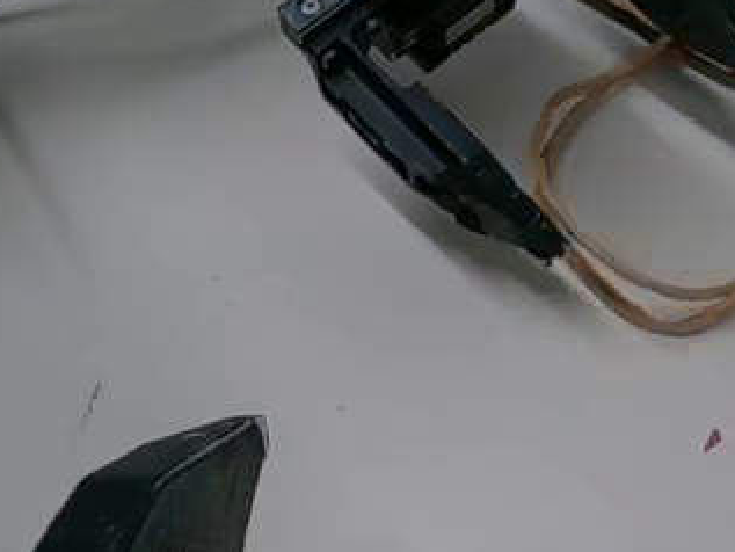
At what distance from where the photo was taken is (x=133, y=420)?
0.23 meters

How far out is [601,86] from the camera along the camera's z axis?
0.892ft

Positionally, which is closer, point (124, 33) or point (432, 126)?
point (432, 126)

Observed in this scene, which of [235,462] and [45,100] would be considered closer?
[235,462]

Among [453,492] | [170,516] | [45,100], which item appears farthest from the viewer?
[45,100]

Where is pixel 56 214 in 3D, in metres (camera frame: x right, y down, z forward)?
(-0.088, -0.017, 0.278)

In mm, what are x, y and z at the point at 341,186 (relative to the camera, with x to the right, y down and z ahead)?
(-6, -25, 262)

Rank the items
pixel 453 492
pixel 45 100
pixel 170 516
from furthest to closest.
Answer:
pixel 45 100 → pixel 453 492 → pixel 170 516

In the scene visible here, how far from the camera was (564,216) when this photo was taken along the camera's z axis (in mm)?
243

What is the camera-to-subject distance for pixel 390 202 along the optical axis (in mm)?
255

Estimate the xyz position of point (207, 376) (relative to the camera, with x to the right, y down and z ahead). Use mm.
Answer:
(-39, 25, 232)

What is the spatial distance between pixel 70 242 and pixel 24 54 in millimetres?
85

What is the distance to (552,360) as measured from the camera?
21.5 cm

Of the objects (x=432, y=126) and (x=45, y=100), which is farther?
(x=45, y=100)

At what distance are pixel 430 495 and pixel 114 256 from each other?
0.12 metres

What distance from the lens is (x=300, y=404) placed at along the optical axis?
0.726 ft

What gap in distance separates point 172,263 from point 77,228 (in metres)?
0.03

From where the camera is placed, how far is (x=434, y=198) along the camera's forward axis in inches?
8.54

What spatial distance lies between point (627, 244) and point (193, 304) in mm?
115

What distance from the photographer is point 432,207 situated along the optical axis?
25.2 centimetres

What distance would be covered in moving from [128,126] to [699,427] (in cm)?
19.3

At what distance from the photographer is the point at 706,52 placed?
234 mm

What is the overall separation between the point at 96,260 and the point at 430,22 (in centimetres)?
11.2
